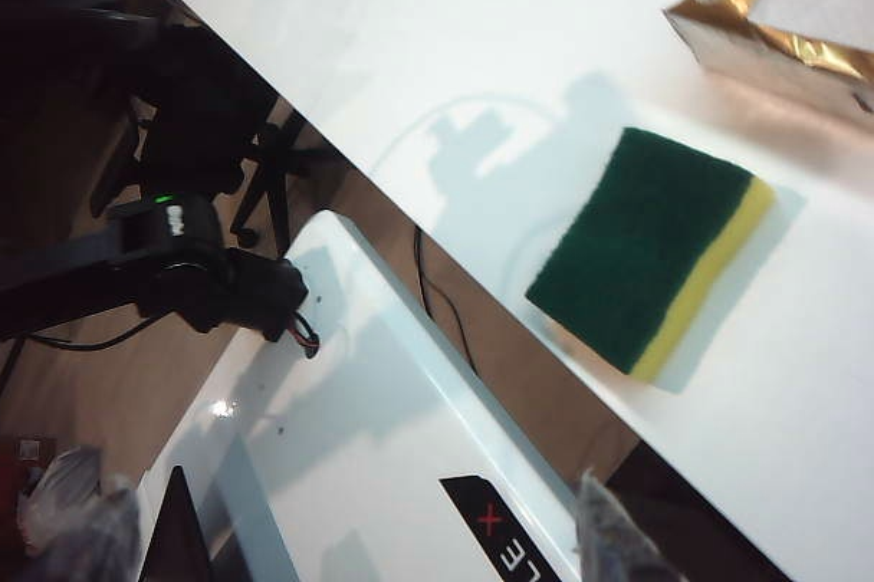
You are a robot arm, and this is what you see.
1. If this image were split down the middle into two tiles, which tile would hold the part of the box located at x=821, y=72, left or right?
Right.
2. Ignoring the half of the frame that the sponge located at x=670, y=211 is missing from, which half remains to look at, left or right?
Right.
